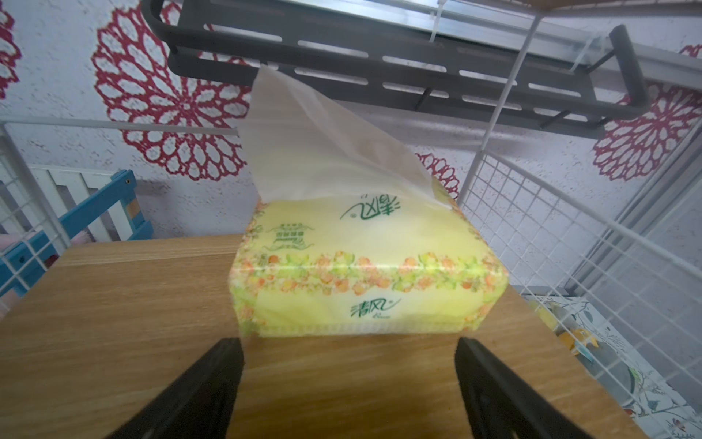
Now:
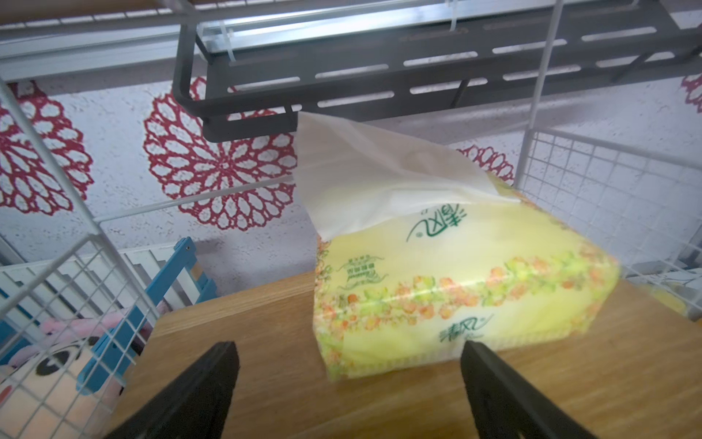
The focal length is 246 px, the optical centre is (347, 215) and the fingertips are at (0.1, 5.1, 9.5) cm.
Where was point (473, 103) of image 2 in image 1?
[432, 112]
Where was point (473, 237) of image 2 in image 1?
[399, 227]
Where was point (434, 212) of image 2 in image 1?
[372, 198]
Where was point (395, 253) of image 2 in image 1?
[326, 227]
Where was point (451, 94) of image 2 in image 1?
[416, 98]
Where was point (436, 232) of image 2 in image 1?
[369, 216]
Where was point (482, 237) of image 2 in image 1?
[407, 230]
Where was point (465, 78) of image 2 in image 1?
[429, 87]
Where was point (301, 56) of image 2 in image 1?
[288, 17]
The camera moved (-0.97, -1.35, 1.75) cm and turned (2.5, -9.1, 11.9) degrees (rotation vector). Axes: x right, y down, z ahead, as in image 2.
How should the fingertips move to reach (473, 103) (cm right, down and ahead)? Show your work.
Same point in image 1: (432, 112)
Lens distortion: small, but non-square pixels can throw off triangulation
Depth by eye ≈ 23.5 cm
Right of the camera ≈ 12.0 cm
Down from the camera ≈ -10.0 cm
From the fingertips = (right, down, depth) − fingertips = (12.0, -10.0, 23.5) − (0.1, 5.1, 9.5) = (11.9, -15.1, 14.0) cm
Would closing now pinch that exact spot? no
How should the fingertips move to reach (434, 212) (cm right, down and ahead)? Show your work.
Same point in image 1: (372, 198)
Lens distortion: small
Corrected for the turn = (372, 198) rotated by (-2.5, 9.1, -11.9) degrees = (409, 199)
Parallax in x = 409 − 434 = -25 px
Pixels from centre = 409 − 347 = 62 px
Depth = (focal length × move right − pixels from centre × move ahead) / parallax = (246 × (-0.97) − 62 × 1.75) / (-25) = (-238.62 − 108.5) / (-25) = -347.12 / (-25) = 13.9 cm
Right of the camera = (x − centre x) × depth / focal length = (434 − 347) × 13.9 / 246 = 4.9 cm
Down from the camera = (y − centre y) × depth / focal length = (212 − 215) × 13.9 / 246 = -0.2 cm
From the fingertips = (right, down, depth) − fingertips = (4.9, -0.2, 13.9) − (0.1, 5.1, 9.5) = (4.8, -5.3, 4.4) cm
Would closing now pinch that exact spot? no
